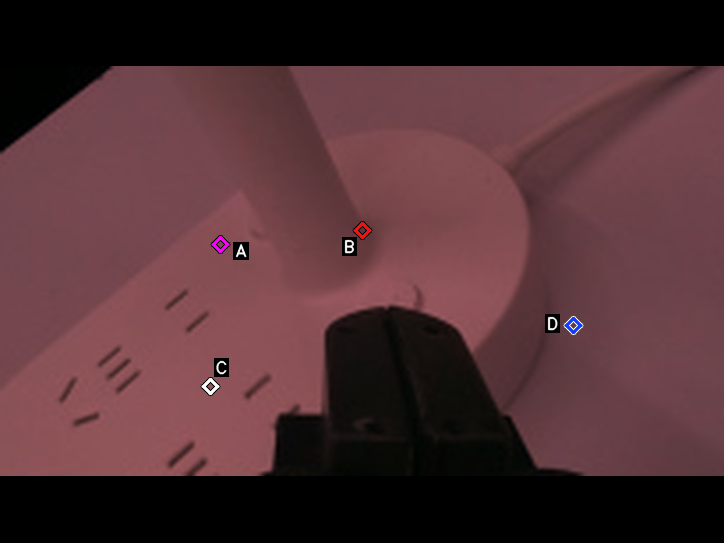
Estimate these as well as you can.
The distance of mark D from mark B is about 61 mm.
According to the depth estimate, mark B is 195 mm from the camera.
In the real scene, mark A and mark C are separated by 49 mm, point to point.
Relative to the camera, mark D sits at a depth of 203 mm.
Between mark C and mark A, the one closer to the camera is mark C.
